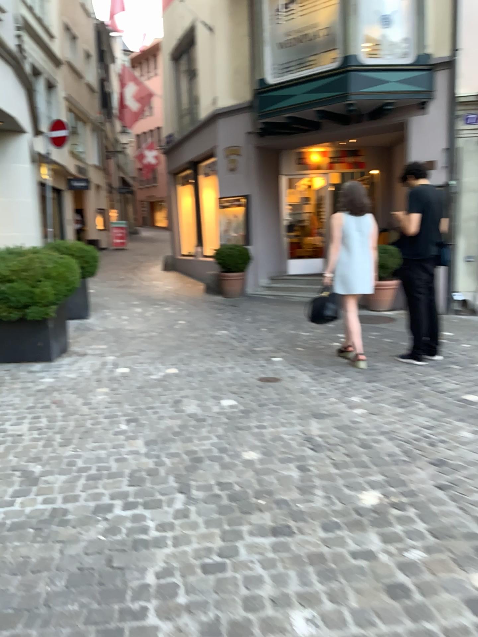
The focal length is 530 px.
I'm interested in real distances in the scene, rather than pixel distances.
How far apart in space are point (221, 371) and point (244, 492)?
2301 millimetres

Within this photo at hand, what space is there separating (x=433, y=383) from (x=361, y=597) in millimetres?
2911

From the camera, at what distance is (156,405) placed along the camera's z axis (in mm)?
3938

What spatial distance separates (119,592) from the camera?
1.90 meters

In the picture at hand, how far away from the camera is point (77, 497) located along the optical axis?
2598 millimetres

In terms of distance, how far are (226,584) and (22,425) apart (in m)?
2.12

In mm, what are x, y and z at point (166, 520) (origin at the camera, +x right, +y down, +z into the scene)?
(-318, 932, 2385)

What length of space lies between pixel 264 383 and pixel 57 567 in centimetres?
266

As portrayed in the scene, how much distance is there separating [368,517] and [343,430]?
1.07 meters

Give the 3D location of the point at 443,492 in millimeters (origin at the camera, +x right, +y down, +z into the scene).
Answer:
(1003, 886, 2609)

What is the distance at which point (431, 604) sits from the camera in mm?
1834

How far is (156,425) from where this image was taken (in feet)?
11.6

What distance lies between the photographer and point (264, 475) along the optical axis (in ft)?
9.27

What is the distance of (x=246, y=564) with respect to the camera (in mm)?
2055

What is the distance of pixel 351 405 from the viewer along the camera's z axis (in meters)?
3.93

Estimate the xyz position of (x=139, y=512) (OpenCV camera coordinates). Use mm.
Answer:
(-453, 925, 2453)

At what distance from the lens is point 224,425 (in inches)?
140
